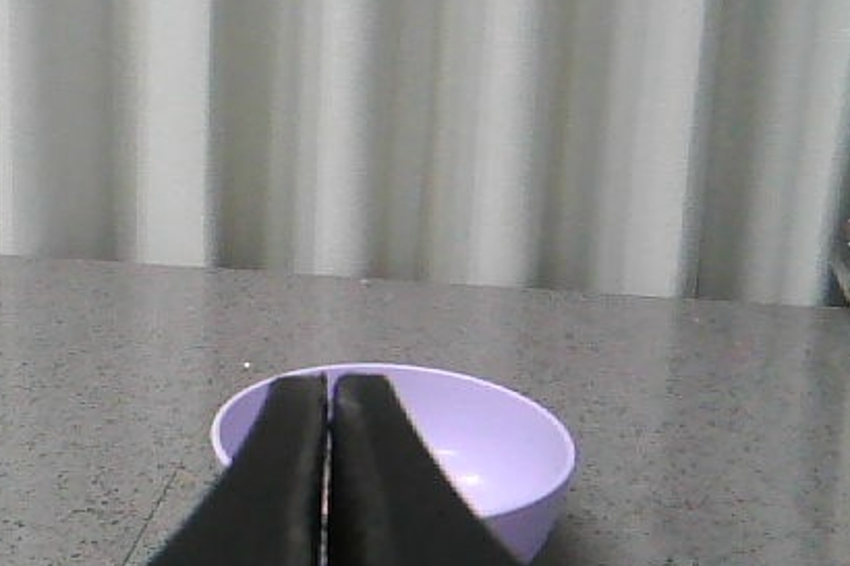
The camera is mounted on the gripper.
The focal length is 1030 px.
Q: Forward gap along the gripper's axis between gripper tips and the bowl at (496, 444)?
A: 25.1 cm
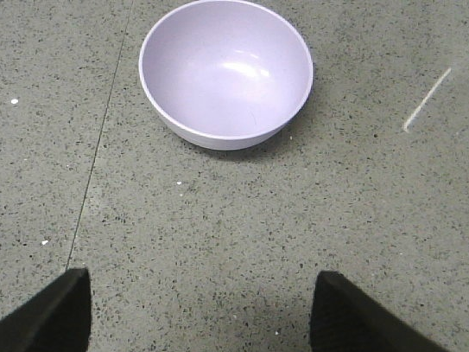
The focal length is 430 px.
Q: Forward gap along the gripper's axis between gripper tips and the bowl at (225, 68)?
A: 29.4 cm
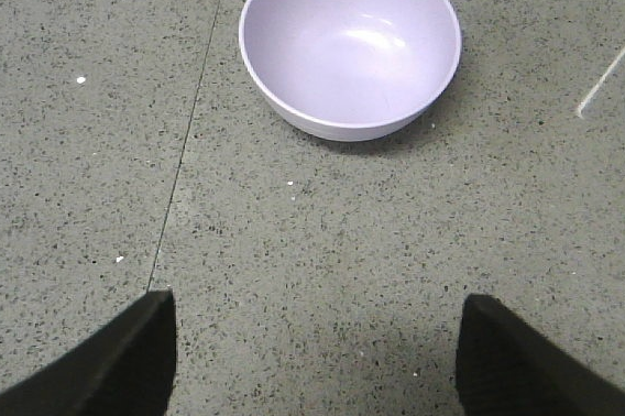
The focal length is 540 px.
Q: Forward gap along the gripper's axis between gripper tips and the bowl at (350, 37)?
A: 29.4 cm
